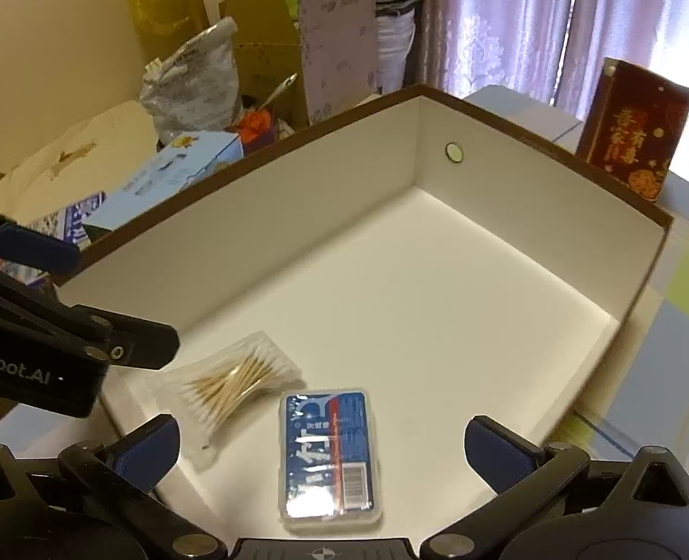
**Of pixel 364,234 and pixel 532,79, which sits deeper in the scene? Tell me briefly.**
pixel 532,79

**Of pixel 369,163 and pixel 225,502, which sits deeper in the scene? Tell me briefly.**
pixel 369,163

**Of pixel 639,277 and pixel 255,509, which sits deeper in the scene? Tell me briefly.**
pixel 639,277

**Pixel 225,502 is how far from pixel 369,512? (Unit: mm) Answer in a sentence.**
It's about 82 mm.

